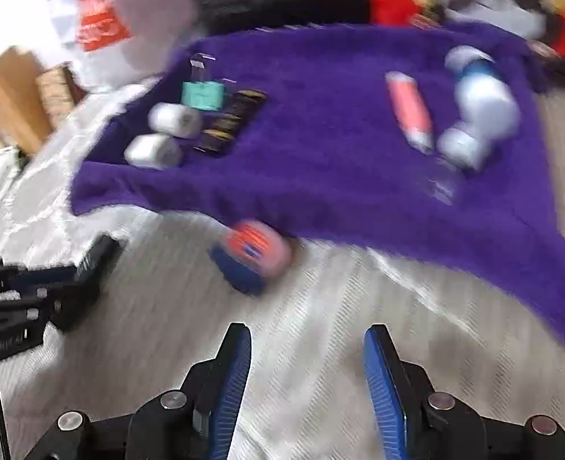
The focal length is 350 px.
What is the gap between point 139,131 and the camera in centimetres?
29.5

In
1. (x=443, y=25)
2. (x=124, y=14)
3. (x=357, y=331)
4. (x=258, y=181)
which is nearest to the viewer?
(x=357, y=331)

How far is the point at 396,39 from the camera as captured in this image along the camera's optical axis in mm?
265

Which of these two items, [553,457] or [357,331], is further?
[357,331]

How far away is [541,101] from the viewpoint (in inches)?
8.79

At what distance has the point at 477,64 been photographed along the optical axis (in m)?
0.204

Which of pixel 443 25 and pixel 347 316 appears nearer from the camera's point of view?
pixel 347 316

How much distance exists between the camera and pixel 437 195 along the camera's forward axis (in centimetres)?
18.8

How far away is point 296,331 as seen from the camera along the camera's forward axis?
0.169 metres

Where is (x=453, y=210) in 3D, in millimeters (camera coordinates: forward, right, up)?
(142, 75, 9)

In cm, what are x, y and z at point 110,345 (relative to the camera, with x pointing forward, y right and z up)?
(19.2, -10.8, -7.0)

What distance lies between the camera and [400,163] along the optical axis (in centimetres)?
21.0

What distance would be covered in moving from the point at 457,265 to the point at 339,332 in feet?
0.223

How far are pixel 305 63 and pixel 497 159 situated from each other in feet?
0.662

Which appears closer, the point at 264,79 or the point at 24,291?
the point at 24,291

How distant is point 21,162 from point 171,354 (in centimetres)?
113.7

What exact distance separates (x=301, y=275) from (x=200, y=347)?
0.221 ft

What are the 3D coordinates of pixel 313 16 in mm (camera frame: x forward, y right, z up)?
(327, 29, 230)

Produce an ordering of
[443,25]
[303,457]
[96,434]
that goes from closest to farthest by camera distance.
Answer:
[96,434], [303,457], [443,25]

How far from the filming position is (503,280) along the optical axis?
144 mm

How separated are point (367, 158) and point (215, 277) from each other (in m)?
0.121

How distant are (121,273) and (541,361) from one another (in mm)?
256

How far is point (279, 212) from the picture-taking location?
0.617 feet
